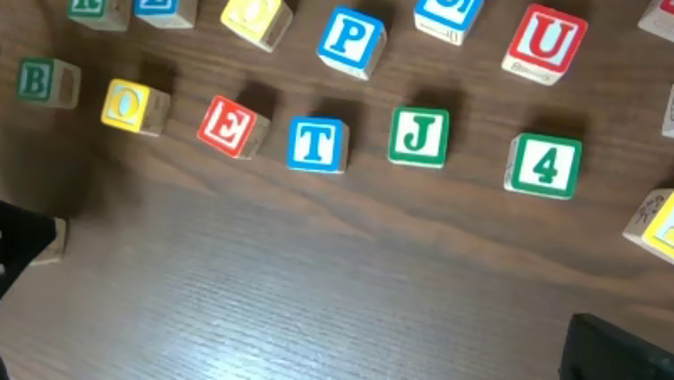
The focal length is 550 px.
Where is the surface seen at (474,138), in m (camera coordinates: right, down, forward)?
(0.079, -0.030, 0.329)

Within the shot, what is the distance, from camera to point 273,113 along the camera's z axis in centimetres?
34.9

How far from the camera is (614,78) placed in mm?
317

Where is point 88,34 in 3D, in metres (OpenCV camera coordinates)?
(-0.180, -0.113, 0.372)

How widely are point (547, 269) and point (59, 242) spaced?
1.045 ft

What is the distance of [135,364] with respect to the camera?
365mm

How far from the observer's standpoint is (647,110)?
1.032 feet

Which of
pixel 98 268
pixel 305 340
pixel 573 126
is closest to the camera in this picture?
pixel 573 126

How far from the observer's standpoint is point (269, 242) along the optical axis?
0.349 m

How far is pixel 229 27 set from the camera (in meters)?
0.355

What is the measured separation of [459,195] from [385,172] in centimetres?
4.5

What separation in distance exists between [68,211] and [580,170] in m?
0.333

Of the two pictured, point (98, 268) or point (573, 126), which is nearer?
point (573, 126)

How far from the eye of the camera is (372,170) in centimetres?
33.8

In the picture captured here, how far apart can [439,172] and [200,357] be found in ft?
0.640

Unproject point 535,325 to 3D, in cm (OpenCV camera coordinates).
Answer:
(11.0, 7.6, 32.3)

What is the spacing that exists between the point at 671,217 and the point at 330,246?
0.578ft

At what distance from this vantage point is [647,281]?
1.031ft

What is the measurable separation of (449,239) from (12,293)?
316 mm

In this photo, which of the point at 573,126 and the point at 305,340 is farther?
the point at 305,340

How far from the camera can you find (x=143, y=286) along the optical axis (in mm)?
364

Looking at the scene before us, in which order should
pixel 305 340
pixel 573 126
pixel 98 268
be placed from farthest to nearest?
pixel 98 268, pixel 305 340, pixel 573 126

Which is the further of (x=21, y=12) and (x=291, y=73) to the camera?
(x=21, y=12)
